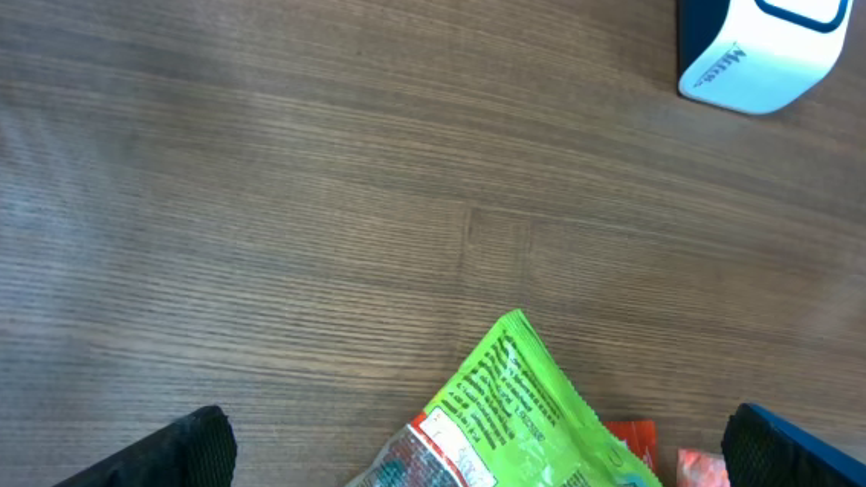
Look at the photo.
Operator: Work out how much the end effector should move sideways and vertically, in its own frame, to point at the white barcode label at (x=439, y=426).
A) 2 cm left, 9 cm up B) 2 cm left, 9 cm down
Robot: B
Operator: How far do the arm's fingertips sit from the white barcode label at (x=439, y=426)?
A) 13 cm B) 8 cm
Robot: A
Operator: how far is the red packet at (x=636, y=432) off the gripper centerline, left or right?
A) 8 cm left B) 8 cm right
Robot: B
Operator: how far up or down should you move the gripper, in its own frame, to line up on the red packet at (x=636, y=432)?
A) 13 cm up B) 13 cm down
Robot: B
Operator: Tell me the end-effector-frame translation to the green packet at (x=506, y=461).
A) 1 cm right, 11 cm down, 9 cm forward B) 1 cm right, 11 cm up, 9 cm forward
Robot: A
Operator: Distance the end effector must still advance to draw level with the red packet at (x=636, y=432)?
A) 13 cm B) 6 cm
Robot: A
